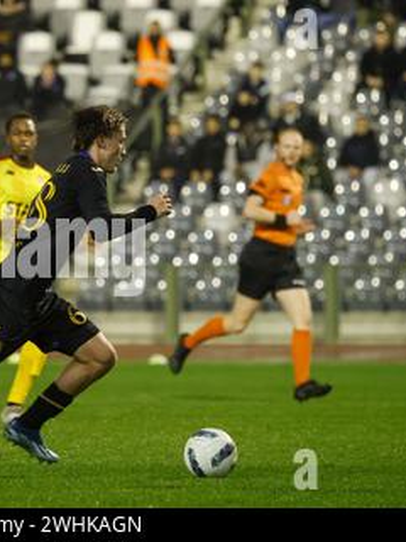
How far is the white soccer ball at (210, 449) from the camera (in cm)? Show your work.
Endpoints: (183, 452), (237, 452)
Actual size ~ 31.1 cm
Apparent size = 237 - 183 = 54 px
Focal length ~ 1880 px
Distance = focal length * actual size / apparent size = 1880 * 31.1 / 54 = 1082.7 cm
